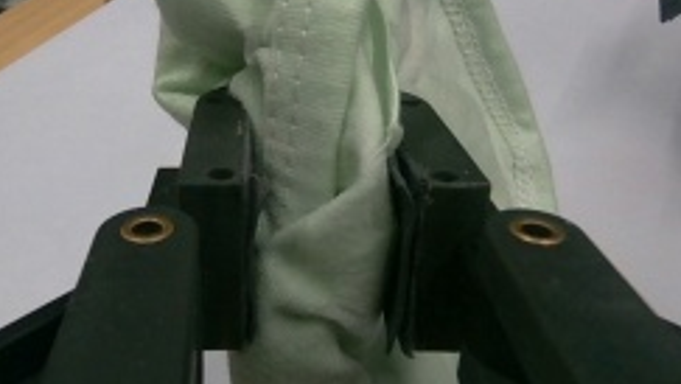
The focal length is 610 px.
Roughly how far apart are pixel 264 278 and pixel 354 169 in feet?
0.07

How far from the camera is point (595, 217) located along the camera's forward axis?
0.912 ft

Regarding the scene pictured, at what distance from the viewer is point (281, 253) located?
0.280 ft

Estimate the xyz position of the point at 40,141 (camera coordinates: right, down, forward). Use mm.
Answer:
(-160, -27, 307)

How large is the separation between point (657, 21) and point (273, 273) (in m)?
0.38

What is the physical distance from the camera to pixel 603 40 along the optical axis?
374mm

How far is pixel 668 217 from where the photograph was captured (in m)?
0.28

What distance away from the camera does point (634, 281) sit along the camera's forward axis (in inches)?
10.03

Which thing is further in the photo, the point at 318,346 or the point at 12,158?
the point at 12,158

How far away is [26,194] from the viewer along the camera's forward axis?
0.922 ft

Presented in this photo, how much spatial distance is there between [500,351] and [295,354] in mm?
27

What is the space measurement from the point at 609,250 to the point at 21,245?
0.830 ft

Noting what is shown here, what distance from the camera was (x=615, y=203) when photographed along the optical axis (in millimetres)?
283

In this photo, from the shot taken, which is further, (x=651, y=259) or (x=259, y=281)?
(x=651, y=259)

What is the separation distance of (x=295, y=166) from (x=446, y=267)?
0.03m

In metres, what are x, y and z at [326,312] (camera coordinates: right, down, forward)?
(-0.002, 0.016, 0.084)

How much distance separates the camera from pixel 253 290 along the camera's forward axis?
0.283ft

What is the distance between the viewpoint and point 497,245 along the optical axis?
0.07 meters

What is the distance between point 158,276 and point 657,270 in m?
0.24

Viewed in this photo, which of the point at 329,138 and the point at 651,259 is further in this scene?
the point at 651,259

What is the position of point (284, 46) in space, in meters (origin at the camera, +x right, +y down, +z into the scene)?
(-0.008, -0.020, 0.084)

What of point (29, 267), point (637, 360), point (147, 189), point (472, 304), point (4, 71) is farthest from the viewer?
point (4, 71)

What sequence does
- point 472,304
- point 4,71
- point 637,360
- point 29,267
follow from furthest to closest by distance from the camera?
point 4,71, point 29,267, point 472,304, point 637,360
